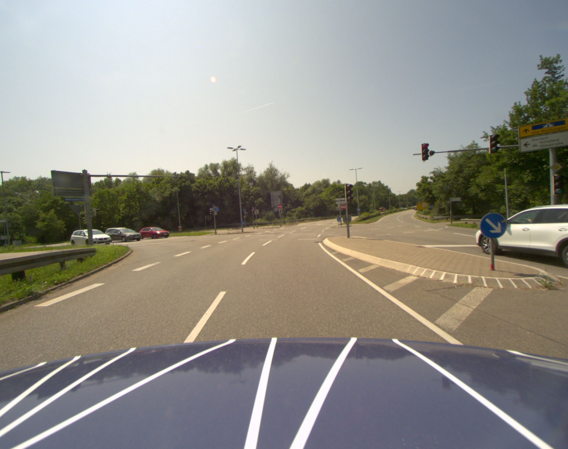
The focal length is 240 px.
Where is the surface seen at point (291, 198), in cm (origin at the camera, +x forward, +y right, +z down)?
(7050, 194, -786)

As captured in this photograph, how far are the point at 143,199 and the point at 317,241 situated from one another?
44.1 m

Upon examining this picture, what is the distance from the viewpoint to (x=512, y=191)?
78.1ft

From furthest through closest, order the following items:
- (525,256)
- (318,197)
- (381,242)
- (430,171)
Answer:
(318,197) > (430,171) > (381,242) > (525,256)

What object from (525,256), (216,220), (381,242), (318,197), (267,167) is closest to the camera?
(525,256)

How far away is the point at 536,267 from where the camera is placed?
7026mm

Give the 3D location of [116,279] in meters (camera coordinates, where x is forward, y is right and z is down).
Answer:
(6.63, -4.87, 1.60)

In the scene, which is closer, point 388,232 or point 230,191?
point 388,232

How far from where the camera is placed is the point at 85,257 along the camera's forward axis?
27.0 ft

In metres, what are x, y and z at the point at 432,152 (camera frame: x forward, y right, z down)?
(16.12, 9.86, -4.79)

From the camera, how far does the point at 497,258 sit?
27.8 feet

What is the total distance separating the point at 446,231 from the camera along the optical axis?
19720 mm

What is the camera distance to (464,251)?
9949 millimetres

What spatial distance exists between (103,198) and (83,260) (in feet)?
169

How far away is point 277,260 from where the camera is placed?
363 inches

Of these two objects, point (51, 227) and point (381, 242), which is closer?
point (381, 242)

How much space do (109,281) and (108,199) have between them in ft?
216

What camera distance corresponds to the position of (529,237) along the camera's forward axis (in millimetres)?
7177

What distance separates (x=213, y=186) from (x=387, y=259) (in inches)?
1796

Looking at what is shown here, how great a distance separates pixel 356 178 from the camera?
4532 cm

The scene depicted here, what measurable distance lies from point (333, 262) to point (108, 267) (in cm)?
779

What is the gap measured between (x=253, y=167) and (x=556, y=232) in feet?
214

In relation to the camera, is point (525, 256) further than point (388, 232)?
No
